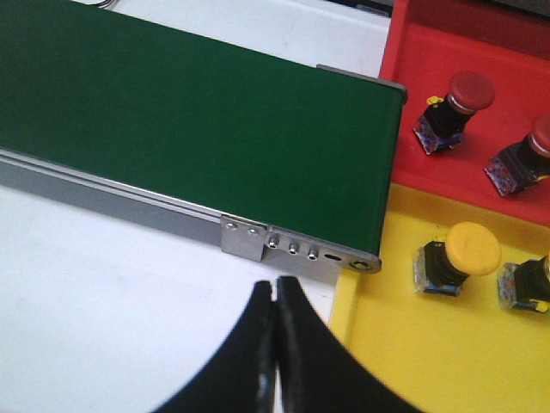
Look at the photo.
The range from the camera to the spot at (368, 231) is 29.0 cm.
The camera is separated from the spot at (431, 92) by 44.1 cm.
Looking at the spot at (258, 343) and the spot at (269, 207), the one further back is the spot at (269, 207).
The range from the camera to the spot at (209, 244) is 35.0 cm.
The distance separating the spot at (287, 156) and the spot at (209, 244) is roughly 10.1 cm.
